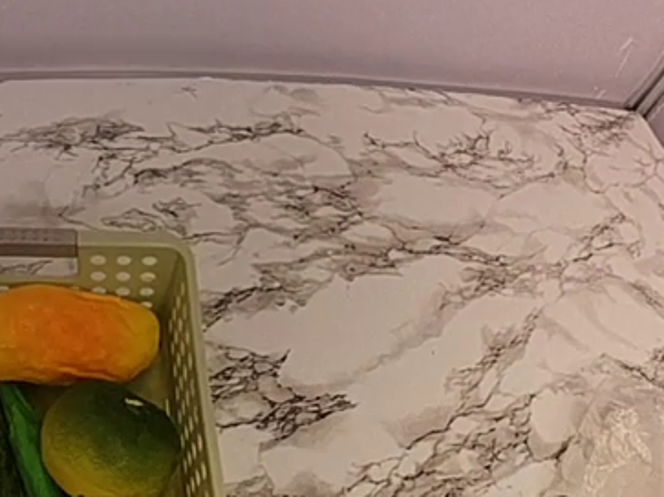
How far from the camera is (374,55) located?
0.619 m

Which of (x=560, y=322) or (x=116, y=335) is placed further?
(x=560, y=322)

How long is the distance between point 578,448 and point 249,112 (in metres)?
0.398

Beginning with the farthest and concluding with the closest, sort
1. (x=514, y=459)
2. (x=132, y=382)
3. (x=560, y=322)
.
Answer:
(x=560, y=322), (x=514, y=459), (x=132, y=382)

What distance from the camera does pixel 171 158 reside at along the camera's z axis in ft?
1.578

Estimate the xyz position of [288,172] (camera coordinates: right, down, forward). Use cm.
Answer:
(-3.6, -6.3, 51.0)

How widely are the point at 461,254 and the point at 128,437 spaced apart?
32.6 cm

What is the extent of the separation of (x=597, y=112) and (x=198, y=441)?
0.673 m

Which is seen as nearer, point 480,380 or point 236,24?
point 480,380

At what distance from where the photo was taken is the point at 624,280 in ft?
1.870

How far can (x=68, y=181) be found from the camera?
0.436 meters

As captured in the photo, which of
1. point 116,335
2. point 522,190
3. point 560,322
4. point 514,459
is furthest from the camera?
point 522,190

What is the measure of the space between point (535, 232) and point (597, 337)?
0.116 metres

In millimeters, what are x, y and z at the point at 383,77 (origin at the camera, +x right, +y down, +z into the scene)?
(56, -184, 648)

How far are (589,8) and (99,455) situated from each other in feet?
2.197

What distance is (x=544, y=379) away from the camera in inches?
18.45

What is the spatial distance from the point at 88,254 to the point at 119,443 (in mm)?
108

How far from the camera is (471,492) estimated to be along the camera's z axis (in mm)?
394

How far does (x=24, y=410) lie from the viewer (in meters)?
0.312

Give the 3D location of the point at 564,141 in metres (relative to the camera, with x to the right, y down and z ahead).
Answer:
(0.270, -0.122, 0.676)

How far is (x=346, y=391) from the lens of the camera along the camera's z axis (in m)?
0.412

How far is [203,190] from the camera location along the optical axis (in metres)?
0.472
